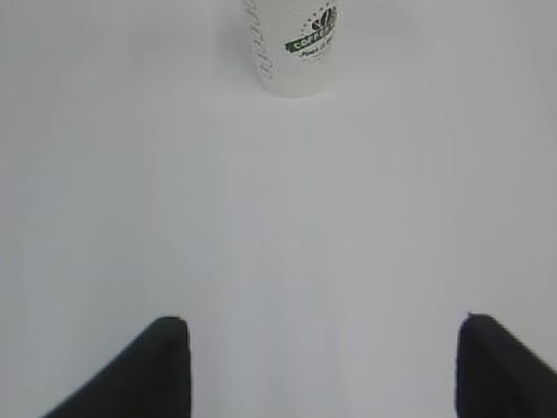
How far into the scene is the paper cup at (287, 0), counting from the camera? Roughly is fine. Roughly 42cm.
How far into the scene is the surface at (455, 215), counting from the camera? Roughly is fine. Roughly 44cm.
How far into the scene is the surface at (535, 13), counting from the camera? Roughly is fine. Roughly 56cm.
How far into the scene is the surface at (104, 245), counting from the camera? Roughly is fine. Roughly 44cm.
